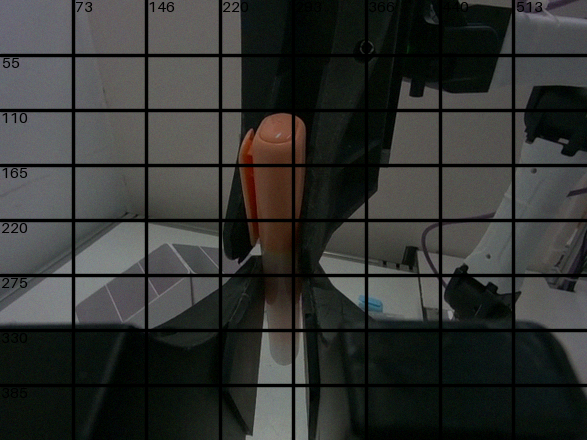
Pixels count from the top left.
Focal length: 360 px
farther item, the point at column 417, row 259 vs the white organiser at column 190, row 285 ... the point at column 417, row 259
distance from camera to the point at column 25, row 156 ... 66cm
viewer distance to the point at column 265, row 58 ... 13cm
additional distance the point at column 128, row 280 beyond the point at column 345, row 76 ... 40cm
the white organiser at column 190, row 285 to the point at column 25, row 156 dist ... 44cm
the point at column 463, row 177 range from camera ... 74cm
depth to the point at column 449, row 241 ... 81cm
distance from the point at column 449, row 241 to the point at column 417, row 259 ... 9cm
